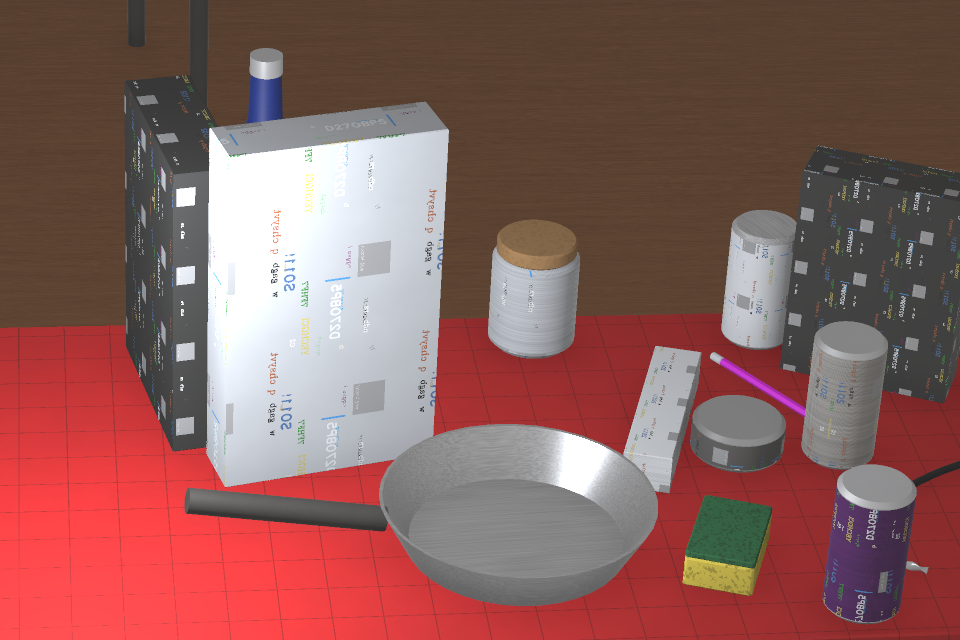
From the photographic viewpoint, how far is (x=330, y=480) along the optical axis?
9.021 feet

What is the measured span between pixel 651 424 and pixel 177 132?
49.8 cm

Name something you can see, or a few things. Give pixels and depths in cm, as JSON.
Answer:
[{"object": "sponge", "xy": [727, 545], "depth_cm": 263.0}, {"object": "box", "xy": [663, 414], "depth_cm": 280.5}]

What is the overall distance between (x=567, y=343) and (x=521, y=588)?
17.23 inches

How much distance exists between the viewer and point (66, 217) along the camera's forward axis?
4491 mm

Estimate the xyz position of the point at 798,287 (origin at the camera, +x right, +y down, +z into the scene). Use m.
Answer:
(0.299, -0.030, 2.910)

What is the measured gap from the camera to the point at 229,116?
15.752ft

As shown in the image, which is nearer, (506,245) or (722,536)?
(722,536)

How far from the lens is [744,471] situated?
2791 mm

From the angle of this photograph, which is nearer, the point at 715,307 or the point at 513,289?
the point at 513,289

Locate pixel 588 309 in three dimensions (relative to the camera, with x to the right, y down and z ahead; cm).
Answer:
(15.2, -1.5, 433.6)

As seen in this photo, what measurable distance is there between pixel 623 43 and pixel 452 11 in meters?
0.30

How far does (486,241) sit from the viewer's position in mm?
4493

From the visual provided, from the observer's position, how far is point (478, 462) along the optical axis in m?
2.75

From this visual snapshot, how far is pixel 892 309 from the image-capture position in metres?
2.89

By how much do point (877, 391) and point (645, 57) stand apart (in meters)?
2.34

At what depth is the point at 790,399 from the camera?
2.90 meters

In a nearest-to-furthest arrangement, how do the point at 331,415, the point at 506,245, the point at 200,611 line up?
the point at 200,611 → the point at 331,415 → the point at 506,245
